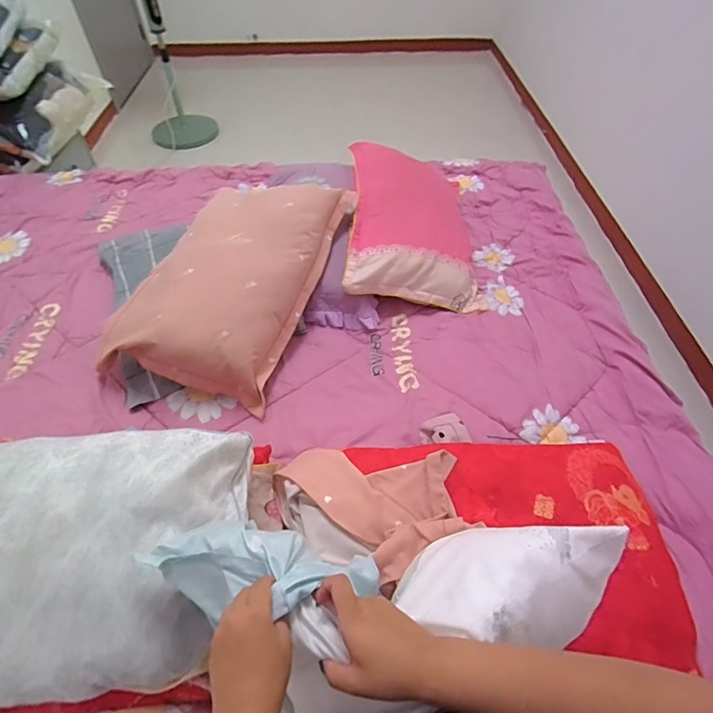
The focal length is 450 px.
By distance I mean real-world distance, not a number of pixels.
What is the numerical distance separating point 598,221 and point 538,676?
2267 mm

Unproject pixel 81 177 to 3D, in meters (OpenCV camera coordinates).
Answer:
(-0.972, -0.635, 1.594)

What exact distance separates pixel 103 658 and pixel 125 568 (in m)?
0.098

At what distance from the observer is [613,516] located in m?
0.787

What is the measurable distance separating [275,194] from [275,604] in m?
0.953

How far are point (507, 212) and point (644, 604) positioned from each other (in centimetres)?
112.8

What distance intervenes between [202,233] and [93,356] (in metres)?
0.400

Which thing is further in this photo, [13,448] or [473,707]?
[13,448]

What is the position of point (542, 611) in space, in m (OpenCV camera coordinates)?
(0.184, 0.251, 0.444)

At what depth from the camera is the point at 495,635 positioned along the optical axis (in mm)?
411

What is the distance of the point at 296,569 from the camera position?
0.483 m

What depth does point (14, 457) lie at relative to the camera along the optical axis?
0.646 meters

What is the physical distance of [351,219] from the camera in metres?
1.242

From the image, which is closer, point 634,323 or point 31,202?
point 31,202

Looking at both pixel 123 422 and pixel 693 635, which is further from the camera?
pixel 123 422

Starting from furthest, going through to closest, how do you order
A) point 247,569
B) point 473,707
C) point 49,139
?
point 49,139 > point 247,569 > point 473,707

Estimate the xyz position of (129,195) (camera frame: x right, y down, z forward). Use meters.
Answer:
(-0.781, -0.557, 1.551)

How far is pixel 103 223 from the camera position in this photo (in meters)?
1.435

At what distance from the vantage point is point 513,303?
1198 millimetres

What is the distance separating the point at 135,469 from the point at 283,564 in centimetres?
29.9

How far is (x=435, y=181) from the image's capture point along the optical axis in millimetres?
1351

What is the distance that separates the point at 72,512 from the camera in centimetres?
59.8

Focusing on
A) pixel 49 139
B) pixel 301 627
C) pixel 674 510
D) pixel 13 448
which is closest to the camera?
pixel 301 627
